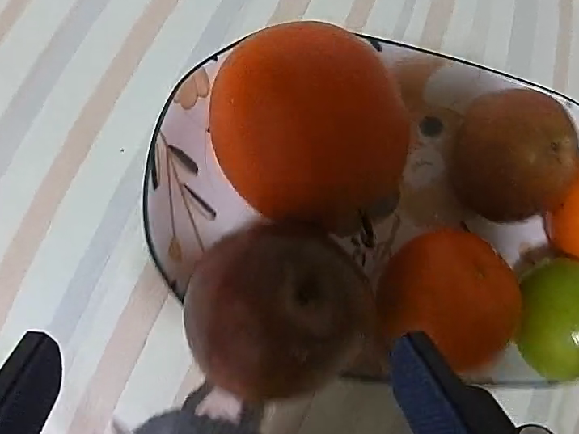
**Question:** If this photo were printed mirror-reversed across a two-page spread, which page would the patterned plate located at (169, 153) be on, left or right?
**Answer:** right

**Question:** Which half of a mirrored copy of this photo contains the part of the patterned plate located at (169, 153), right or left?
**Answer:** right

